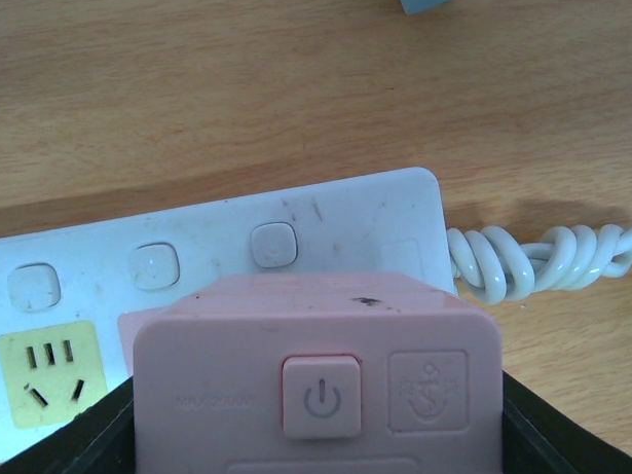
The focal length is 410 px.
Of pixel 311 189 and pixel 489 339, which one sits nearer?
pixel 489 339

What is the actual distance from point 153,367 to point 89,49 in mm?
151

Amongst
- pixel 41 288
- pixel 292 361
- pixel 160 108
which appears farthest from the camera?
pixel 160 108

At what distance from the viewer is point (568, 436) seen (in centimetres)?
6.2

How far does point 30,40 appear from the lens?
16.1cm

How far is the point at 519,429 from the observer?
66mm

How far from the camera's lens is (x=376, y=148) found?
169 mm

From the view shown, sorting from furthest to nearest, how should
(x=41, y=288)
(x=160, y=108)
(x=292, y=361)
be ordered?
(x=160, y=108), (x=41, y=288), (x=292, y=361)

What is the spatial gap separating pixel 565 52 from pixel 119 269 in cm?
19.9

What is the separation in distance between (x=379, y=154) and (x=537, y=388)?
124mm

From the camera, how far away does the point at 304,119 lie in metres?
0.167

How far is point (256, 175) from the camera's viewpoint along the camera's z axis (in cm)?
16.8

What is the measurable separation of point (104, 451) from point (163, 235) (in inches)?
3.36

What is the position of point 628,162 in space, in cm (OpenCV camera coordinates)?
(13.6, -3.2, 17.4)

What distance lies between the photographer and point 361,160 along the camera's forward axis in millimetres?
169

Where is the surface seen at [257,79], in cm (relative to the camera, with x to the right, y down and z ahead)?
(-2.4, -6.5, 16.6)

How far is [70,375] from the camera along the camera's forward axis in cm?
14.0

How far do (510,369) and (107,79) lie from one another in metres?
0.211

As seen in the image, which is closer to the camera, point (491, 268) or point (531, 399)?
point (531, 399)

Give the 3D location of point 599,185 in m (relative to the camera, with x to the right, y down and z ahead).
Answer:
(0.124, -0.022, 0.174)

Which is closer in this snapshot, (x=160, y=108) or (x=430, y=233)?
(x=430, y=233)

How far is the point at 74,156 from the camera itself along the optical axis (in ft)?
0.540

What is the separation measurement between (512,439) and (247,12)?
170 millimetres
